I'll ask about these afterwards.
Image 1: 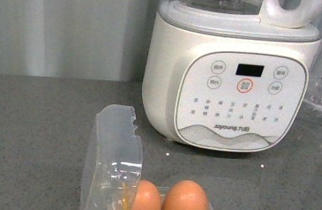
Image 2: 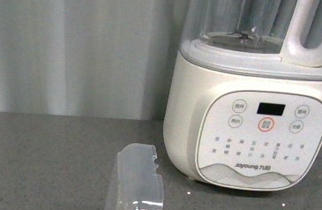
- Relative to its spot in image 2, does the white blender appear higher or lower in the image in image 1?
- Higher
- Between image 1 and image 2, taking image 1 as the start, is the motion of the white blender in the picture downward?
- Yes
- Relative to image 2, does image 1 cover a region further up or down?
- Down
